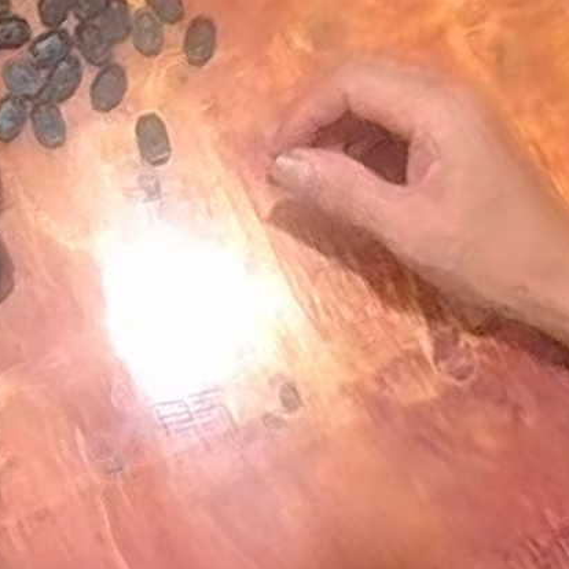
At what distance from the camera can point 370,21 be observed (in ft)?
1.488

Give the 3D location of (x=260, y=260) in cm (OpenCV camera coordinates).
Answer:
(-1.1, -1.1, 42.5)

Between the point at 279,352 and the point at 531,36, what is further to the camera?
the point at 531,36

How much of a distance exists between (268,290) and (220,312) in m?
0.023

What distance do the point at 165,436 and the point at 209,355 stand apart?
38 mm

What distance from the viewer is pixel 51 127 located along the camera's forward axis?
16.62 inches

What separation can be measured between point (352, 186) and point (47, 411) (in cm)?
15.6

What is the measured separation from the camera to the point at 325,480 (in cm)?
41.1

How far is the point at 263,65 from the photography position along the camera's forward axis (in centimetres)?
44.2

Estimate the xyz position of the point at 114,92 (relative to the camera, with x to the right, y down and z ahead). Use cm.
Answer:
(-7.7, -8.7, 43.0)

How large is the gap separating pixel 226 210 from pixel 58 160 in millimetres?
78

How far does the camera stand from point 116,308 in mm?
414

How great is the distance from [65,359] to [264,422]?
0.286 ft

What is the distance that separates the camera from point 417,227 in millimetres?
370

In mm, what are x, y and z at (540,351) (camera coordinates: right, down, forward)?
(106, 27, 434)

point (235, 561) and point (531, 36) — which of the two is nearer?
point (235, 561)

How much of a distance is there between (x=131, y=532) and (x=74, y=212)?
0.136 m

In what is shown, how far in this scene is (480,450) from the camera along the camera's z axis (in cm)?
42.3

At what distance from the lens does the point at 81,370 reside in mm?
406

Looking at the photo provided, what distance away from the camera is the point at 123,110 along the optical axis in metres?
0.430
